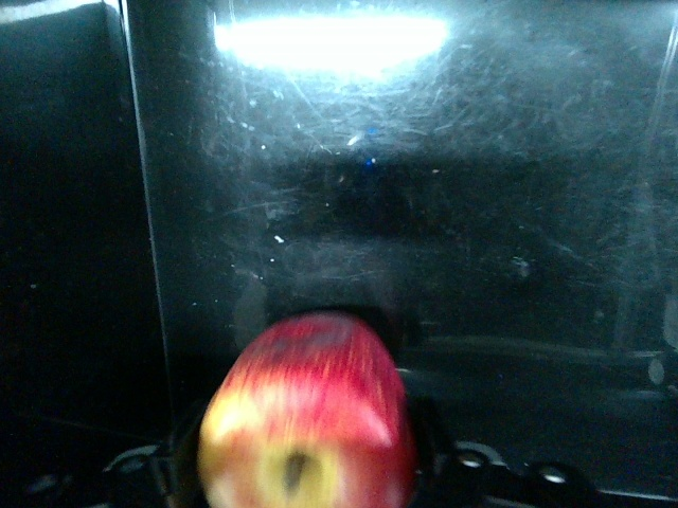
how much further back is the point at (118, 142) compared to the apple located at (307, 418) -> 39 millimetres.
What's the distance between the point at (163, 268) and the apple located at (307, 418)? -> 95 millimetres.
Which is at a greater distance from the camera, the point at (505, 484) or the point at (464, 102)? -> The point at (464, 102).
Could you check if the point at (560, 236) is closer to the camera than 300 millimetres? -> Yep.
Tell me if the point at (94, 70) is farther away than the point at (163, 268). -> Nope.
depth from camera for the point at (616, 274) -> 152 millimetres.
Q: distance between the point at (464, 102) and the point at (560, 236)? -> 61 millimetres.
